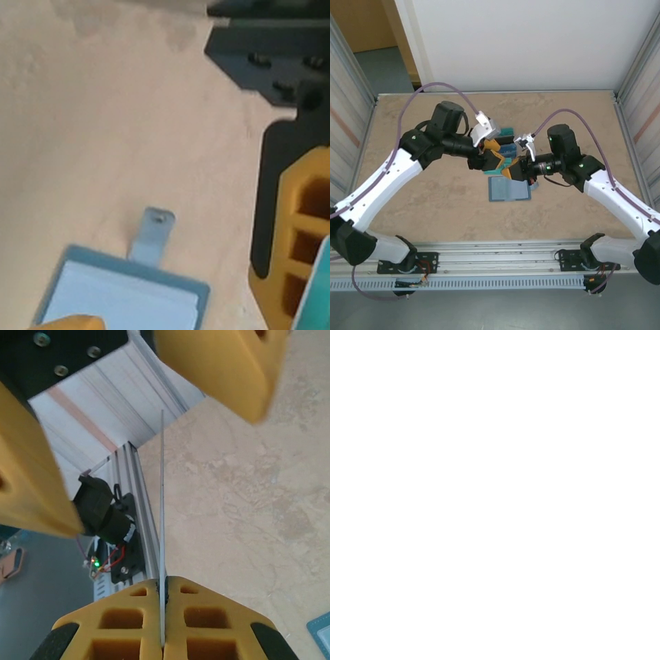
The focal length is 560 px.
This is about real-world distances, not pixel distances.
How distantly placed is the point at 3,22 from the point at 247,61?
0.409 metres

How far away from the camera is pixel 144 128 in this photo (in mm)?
468

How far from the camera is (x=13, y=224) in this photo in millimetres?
418

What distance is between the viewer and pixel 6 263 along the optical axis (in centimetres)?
40.4

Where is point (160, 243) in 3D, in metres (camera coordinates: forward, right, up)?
(0.407, -0.002, -0.055)

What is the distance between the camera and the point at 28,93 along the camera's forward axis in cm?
47.2

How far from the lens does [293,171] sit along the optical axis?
13.1 cm

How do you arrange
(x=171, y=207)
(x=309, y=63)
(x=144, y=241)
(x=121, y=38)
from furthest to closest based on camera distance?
(x=121, y=38), (x=171, y=207), (x=144, y=241), (x=309, y=63)

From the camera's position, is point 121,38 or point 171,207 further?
point 121,38

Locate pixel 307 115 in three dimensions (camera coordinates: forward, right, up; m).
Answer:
(0.132, 0.034, 0.012)

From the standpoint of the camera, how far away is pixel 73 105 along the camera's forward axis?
47.2 cm

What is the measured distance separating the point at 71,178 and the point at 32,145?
1.63 inches

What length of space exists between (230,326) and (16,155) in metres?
0.204

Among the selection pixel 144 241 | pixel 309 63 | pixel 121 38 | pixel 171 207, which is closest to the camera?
pixel 309 63

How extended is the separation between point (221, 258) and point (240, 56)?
294 millimetres

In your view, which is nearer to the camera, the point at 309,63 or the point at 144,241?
the point at 309,63

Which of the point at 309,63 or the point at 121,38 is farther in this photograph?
the point at 121,38

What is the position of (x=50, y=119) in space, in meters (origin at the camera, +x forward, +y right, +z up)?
(0.463, -0.090, 0.037)

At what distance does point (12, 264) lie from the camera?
1.324 ft

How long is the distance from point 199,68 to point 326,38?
0.381 metres

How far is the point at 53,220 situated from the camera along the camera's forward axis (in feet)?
1.385

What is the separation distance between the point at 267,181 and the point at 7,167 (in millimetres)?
334

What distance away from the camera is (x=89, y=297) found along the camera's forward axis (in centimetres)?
39.0
